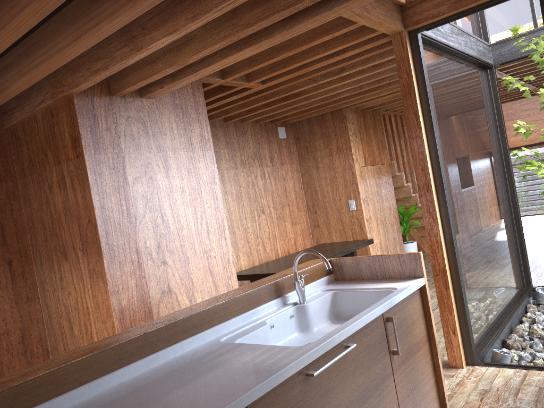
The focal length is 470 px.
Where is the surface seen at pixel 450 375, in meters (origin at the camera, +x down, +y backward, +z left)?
(1.11, -3.09, -1.12)

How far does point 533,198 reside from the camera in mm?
10362

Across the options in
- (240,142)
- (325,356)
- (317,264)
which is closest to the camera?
(325,356)

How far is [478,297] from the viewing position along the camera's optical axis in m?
3.63

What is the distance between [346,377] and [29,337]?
222cm

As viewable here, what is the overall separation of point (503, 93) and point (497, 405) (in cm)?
562

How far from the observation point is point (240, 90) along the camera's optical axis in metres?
4.05

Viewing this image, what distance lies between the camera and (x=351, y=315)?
248 cm

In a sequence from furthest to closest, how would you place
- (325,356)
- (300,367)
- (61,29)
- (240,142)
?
(240,142) > (61,29) > (325,356) > (300,367)

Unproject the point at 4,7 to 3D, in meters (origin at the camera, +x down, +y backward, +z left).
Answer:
(-0.71, -1.68, 0.98)

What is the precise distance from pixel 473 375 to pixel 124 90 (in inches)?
109

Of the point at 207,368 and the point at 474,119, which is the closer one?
the point at 207,368

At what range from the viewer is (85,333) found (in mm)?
2786

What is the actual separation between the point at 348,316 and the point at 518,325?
2.25m

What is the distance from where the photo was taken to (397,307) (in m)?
2.22

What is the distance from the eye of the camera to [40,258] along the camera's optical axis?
3.02 m

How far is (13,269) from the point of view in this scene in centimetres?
298

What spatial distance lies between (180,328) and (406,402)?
1101 mm

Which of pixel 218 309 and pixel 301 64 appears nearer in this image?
pixel 218 309

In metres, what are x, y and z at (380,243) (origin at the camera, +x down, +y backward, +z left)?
(0.47, -6.04, -1.29)

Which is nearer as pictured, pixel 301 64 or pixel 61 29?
pixel 61 29

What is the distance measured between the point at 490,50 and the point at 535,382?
331 cm

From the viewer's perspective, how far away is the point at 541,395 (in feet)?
8.62
